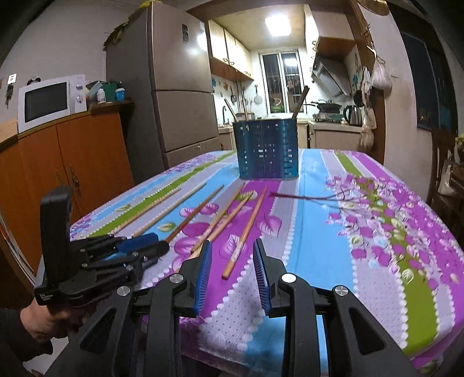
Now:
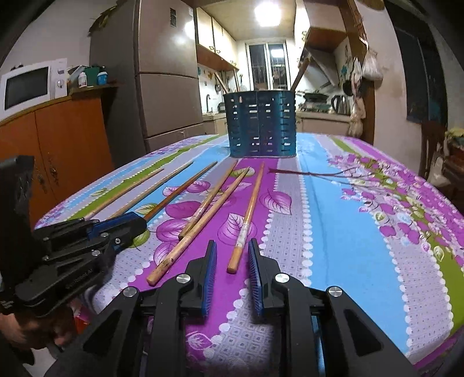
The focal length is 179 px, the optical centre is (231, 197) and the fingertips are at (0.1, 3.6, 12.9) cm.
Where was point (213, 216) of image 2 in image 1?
[218, 236]
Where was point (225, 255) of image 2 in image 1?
[222, 266]
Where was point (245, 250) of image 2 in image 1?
[236, 264]
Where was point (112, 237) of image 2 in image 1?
[141, 256]
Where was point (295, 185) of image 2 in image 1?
[289, 210]
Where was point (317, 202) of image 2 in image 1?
[302, 226]
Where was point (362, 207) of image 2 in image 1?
[341, 231]
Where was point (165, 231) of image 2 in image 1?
[181, 246]
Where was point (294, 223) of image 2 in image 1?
[278, 244]
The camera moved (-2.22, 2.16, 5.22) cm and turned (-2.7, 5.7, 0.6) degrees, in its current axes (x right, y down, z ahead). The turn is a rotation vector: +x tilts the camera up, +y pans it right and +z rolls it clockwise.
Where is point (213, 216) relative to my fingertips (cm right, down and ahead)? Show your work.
Match in image 1: (218, 236)
Lens distortion: small
Corrected for the turn = (218, 236) rotated by (2.7, -5.7, -0.6) degrees = (200, 228)
Shift in x = 200 - 213 = -13 px
Pixels from centre = 200 - 231 = -31 px
Depth = (focal length · move right - pixels from centre · move ahead) / shift = (179 · (-2.22) - (-31) · 5.22) / (-13) = (-397.38 - (-161.82)) / (-13) = -235.56 / (-13) = 18.1 cm
Right of the camera = (x - centre x) · depth / focal length = (213 - 231) · 18.1 / 179 = -1.8 cm
Down from the camera = (y - centre y) · depth / focal length = (216 - 197) · 18.1 / 179 = 1.9 cm
From the fingertips = (right, down, depth) - fingertips = (-1.8, 1.9, 18.1) - (0.1, 3.6, 12.9) = (-1.9, -1.7, 5.2) cm
If I closed now, would that point be between the fingertips? no
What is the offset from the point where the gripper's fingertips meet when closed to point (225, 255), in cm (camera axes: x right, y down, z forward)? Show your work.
Match in image 1: (222, 266)
Lens distortion: small
Corrected for the turn = (222, 266) rotated by (2.7, -5.7, -0.6) degrees = (205, 257)
Shift in x = 205 - 225 = -20 px
Pixels from centre = 205 - 231 = -26 px
Depth = (focal length · move right - pixels from centre · move ahead) / shift = (179 · (-2.22) - (-26) · 5.22) / (-20) = (-397.38 - (-135.72)) / (-20) = -261.66 / (-20) = 13.1 cm
Right of the camera ≈ -0.5 cm
Down from the camera ≈ 4.4 cm
From the fingertips = (right, down, depth) - fingertips = (-0.5, 4.4, 13.1) - (0.1, 3.6, 12.9) = (-0.6, 0.8, 0.2) cm
If I closed now, would that point be between the fingertips? yes
